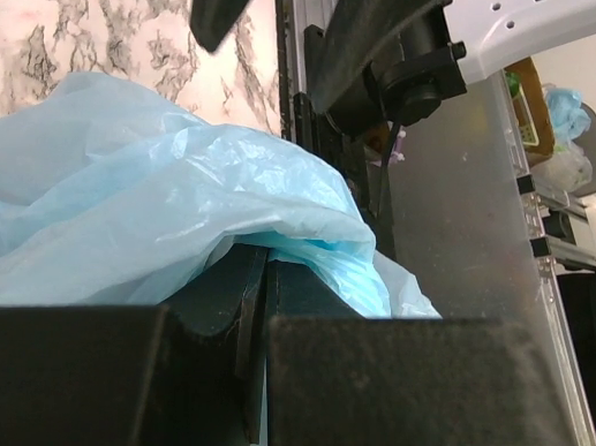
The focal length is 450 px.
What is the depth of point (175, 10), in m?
0.38
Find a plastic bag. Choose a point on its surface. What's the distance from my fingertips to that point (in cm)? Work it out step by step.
Where the fingertips would meet: pixel (267, 236), depth: about 14.9 cm
Plastic bag: pixel (568, 119), depth: about 130.7 cm
Forward = object depth - fingertip depth = 130.7 - 14.9 = 115.8 cm
Right of the fingertips: about 83.1 cm
Down from the fingertips: about -19.5 cm
Distance = sqrt(forward^2 + right^2 + down^2) = sqrt(115.8^2 + 83.1^2 + (-19.5)^2) = 143.9 cm
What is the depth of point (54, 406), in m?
0.03
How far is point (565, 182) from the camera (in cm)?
127.7
